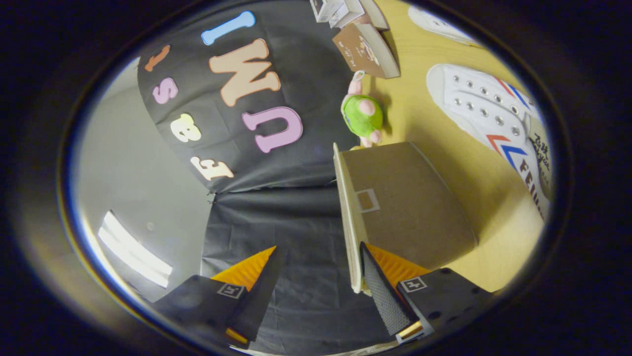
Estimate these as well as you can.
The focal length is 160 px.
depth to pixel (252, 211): 111 centimeters
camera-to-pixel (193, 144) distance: 87 centimeters
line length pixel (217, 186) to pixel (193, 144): 54 centimeters
